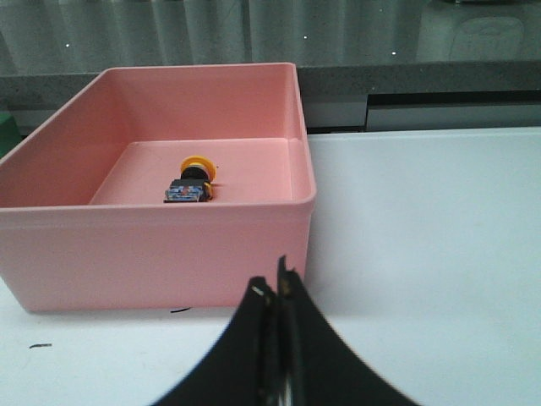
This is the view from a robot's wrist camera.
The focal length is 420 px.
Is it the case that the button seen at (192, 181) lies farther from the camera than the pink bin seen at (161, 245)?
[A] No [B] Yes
[B] Yes
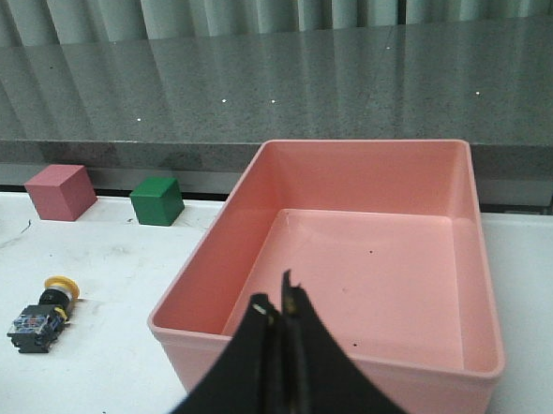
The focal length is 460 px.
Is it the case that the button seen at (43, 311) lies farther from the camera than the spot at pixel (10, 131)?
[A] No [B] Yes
[A] No
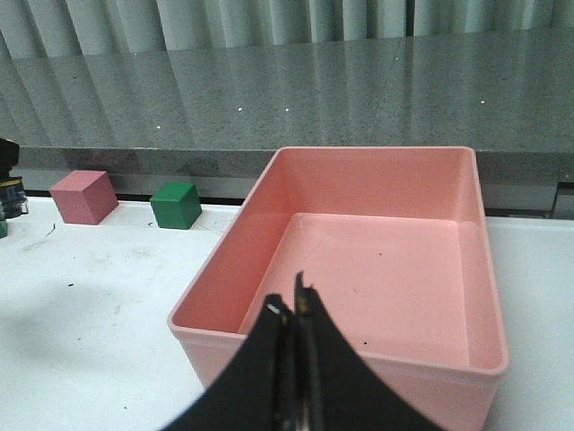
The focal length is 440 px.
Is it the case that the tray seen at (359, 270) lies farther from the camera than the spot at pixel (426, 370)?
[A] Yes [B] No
[A] Yes
